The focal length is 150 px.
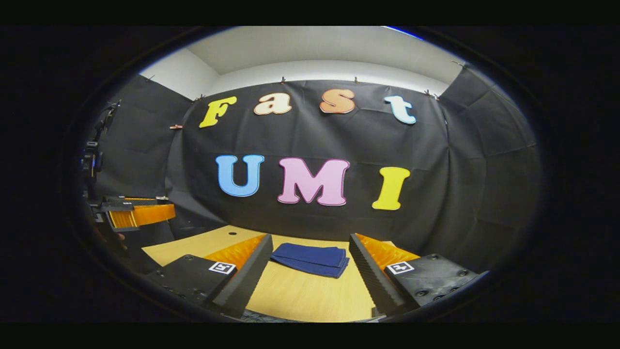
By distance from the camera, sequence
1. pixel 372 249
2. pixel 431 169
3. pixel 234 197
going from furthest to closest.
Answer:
pixel 234 197 > pixel 431 169 > pixel 372 249

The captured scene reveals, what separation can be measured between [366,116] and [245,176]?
77.6 centimetres

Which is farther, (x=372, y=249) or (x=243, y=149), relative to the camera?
(x=243, y=149)

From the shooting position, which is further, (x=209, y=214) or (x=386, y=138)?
(x=209, y=214)

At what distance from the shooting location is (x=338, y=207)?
0.735 m

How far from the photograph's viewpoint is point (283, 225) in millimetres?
802

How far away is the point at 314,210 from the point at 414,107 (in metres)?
0.959

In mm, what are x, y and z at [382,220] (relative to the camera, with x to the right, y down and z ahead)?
(390, 212, 703)

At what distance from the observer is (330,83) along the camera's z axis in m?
0.645

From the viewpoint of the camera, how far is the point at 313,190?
741 mm

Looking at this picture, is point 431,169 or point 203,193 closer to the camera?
point 431,169

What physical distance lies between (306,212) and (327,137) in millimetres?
446

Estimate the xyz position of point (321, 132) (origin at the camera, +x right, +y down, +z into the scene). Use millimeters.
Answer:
(58, -308, 698)

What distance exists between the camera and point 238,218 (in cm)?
84.7

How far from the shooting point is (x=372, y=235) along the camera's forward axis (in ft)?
2.377

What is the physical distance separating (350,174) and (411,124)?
1.703 feet

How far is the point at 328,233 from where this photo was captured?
771 millimetres

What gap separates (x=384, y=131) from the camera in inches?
25.16

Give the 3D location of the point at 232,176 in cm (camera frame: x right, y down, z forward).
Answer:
(-47.5, -6.6, 80.5)

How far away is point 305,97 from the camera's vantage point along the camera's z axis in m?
0.681

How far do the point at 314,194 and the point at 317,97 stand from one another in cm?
61.5

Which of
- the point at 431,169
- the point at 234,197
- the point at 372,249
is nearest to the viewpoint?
the point at 372,249

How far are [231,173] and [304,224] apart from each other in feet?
1.821
